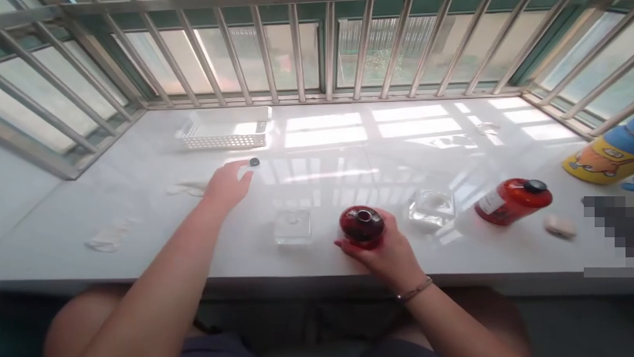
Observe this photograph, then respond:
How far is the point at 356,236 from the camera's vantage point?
0.43m

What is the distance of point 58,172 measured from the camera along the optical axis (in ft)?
2.03

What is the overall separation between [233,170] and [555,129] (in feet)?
3.09

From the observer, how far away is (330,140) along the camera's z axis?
70.4 centimetres

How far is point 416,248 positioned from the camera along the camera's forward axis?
566 mm

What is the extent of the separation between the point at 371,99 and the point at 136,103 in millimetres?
881

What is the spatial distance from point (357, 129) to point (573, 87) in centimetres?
67.0

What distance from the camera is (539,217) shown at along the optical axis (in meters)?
0.52

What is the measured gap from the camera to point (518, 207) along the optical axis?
0.47m

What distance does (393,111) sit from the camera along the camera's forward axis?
76.5 cm

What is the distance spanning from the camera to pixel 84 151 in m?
0.68

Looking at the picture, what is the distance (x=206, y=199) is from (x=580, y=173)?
837 millimetres

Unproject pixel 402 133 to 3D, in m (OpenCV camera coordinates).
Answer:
(0.255, -0.179, 0.702)

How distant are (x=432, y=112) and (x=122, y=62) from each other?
3.455 feet

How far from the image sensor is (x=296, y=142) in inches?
27.76

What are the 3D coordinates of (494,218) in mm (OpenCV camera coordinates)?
(348, 96, 518)

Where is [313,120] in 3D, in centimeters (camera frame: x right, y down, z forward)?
(-0.9, -24.8, 75.1)

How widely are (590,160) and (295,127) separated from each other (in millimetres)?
720
